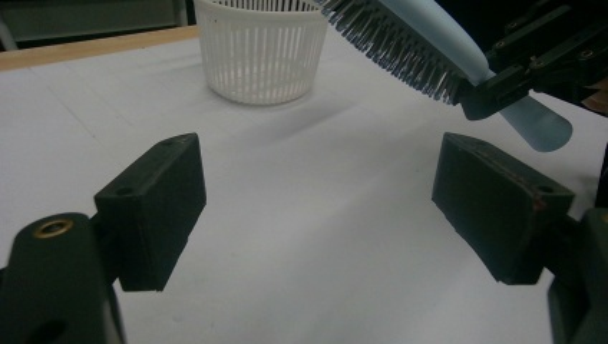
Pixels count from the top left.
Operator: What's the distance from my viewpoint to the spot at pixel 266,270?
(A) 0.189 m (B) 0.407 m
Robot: (A) 0.189 m
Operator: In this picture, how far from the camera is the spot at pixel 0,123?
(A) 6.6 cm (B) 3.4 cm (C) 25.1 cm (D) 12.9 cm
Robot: (C) 25.1 cm
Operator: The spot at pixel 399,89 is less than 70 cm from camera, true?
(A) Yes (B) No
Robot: (A) Yes
